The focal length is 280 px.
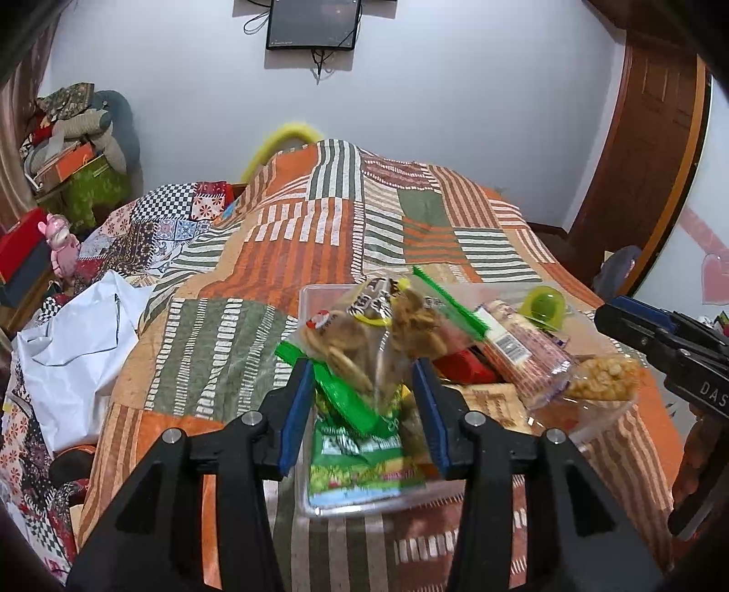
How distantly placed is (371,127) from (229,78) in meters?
0.769

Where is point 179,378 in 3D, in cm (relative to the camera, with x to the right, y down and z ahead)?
(-16.4, 7.4, 19.9)

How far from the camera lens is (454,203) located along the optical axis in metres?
0.584

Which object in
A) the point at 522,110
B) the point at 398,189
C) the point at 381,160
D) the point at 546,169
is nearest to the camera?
the point at 398,189

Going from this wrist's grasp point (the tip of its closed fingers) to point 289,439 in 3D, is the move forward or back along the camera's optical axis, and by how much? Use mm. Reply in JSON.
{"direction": "back", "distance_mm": 59}

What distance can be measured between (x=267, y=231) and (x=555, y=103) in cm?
190.5

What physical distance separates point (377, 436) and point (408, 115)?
4.885 feet

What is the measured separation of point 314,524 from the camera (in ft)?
0.445

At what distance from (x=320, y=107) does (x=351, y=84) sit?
190 mm

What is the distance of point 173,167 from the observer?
3.719 ft

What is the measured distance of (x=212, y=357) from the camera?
0.214 m

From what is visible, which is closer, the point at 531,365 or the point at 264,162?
the point at 531,365

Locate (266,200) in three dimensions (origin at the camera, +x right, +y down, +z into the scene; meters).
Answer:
(-0.198, -0.187, 0.510)

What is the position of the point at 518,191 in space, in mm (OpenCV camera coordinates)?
(1056, -710, 1639)

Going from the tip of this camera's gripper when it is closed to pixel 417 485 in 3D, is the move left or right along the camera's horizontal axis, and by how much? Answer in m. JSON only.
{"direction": "right", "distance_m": 0.025}

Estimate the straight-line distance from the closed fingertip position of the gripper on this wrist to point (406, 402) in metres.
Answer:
0.029

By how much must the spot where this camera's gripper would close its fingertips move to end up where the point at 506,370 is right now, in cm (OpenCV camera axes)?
(9.1, 1.4, 2.9)

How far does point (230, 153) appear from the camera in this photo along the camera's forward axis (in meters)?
1.183

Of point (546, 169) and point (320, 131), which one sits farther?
point (546, 169)

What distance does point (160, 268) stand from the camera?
1.986ft

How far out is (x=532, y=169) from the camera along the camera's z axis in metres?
1.516

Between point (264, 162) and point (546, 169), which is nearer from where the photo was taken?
point (264, 162)

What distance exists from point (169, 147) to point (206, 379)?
1497 mm

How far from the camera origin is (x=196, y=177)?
1.216 meters

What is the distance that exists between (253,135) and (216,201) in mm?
667

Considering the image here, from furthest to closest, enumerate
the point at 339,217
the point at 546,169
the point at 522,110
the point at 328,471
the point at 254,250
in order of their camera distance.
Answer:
the point at 546,169 > the point at 522,110 > the point at 339,217 > the point at 254,250 > the point at 328,471

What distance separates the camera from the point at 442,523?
137 millimetres
